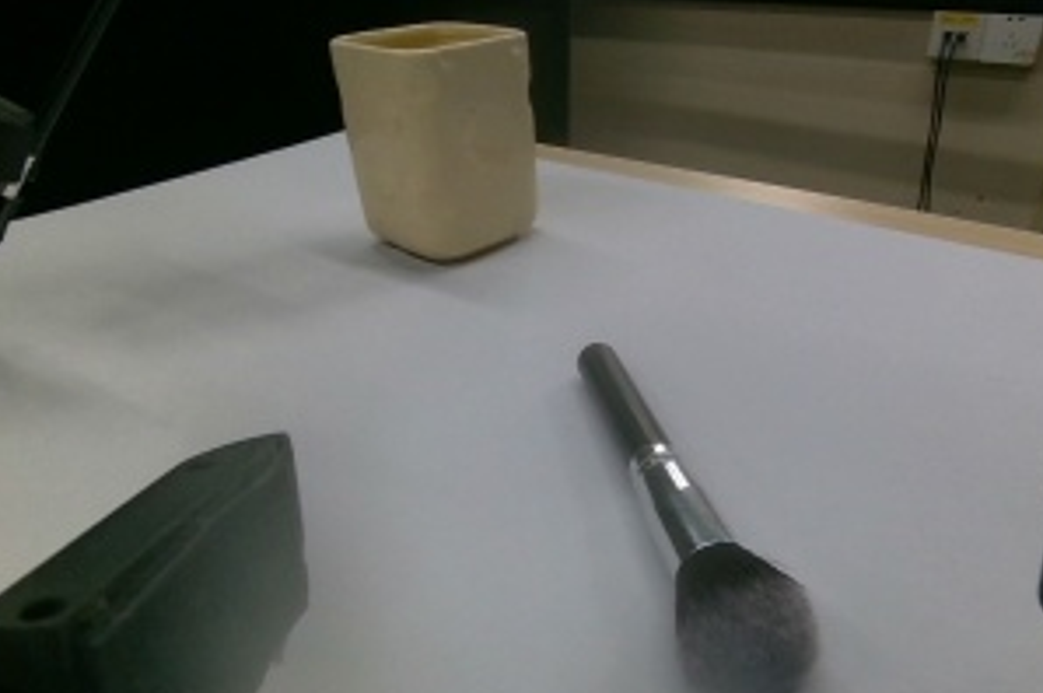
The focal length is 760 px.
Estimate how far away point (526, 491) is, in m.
0.25
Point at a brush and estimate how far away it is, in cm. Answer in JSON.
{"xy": [743, 610], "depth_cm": 17.6}
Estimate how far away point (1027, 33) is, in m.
1.22
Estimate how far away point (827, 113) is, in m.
1.45
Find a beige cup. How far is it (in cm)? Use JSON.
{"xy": [435, 78], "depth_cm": 36.0}
